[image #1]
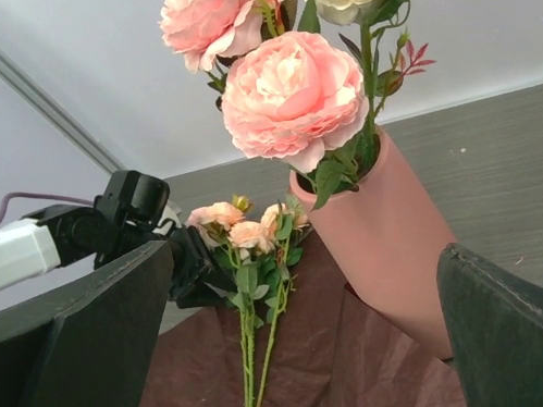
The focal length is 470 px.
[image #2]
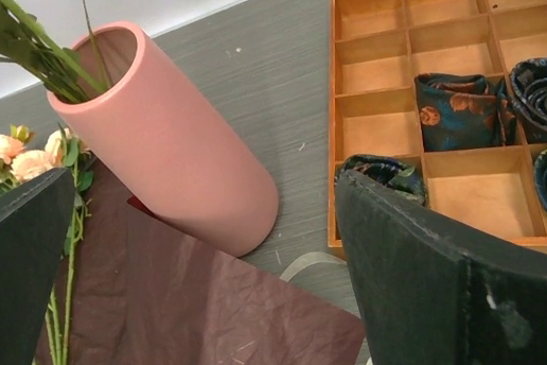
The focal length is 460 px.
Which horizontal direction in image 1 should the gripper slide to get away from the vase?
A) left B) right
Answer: A)
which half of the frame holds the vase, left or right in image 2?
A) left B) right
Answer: A)
